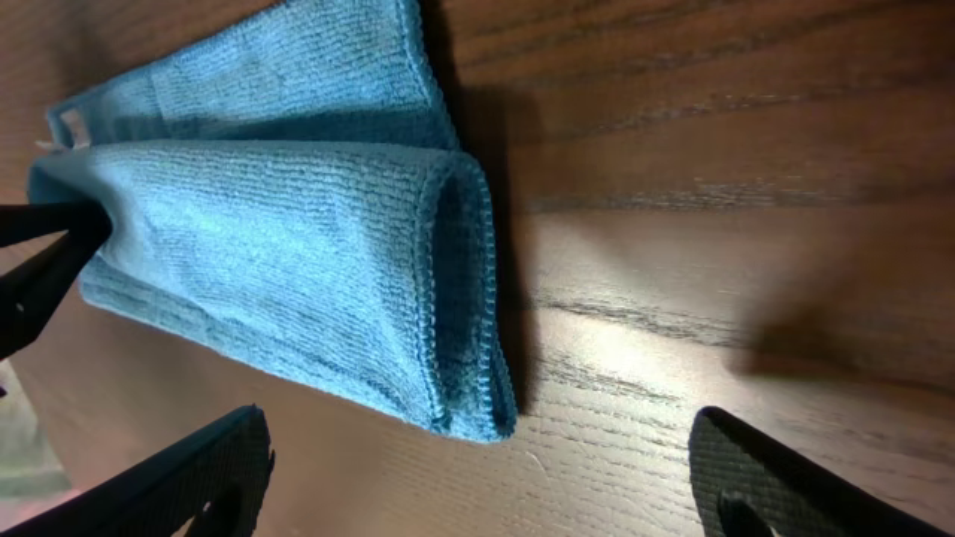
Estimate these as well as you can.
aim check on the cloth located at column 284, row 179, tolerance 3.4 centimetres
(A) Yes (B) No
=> B
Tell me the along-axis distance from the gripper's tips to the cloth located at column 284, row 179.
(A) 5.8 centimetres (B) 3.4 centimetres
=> A
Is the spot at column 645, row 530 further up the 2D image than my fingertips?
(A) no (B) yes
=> A
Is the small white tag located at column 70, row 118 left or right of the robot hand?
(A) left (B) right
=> A
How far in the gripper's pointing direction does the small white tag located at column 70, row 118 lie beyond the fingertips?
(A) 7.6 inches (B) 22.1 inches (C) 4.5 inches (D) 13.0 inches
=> A
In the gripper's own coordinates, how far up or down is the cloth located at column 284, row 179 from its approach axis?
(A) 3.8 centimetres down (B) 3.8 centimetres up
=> B
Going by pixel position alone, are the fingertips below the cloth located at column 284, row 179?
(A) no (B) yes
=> B
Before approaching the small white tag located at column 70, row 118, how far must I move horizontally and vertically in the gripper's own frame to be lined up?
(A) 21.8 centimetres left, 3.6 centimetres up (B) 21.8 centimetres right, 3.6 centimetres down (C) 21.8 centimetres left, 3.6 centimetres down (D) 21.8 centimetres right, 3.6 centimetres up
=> A
